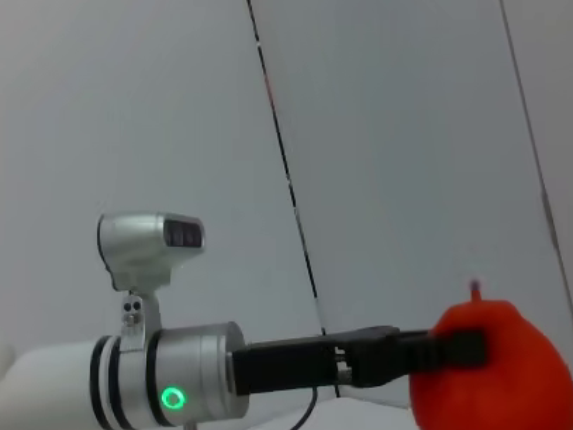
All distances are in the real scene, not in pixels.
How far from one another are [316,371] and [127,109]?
0.527 metres

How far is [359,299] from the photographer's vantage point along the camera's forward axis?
0.975 m

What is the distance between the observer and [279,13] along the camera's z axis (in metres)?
0.991

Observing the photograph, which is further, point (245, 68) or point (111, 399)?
point (245, 68)

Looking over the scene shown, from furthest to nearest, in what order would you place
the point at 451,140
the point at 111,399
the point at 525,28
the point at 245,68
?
the point at 245,68 > the point at 451,140 > the point at 525,28 > the point at 111,399

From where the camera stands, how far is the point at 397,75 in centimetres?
82.8

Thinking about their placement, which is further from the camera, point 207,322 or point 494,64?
point 207,322

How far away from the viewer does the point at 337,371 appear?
1.718 feet

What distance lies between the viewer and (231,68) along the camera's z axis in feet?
3.361

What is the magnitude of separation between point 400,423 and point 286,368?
1.321 ft

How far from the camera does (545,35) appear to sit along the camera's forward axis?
66.0cm

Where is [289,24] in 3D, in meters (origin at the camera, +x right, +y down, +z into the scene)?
(0.003, -0.220, 0.978)

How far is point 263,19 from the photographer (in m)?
1.025

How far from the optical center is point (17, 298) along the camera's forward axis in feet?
2.965

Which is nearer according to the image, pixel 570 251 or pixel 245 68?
pixel 570 251

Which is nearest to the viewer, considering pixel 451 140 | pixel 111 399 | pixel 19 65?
pixel 111 399

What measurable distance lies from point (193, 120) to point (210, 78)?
2.23 inches

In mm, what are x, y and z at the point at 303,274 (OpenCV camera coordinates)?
(21, 73, 1054)

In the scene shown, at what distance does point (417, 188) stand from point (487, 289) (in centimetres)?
12.2

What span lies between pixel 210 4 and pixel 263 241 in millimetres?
293

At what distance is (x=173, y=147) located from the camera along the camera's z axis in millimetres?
986

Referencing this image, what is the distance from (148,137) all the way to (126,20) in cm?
13.6

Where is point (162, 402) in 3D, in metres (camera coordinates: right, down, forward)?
(-0.077, 0.116, 0.535)
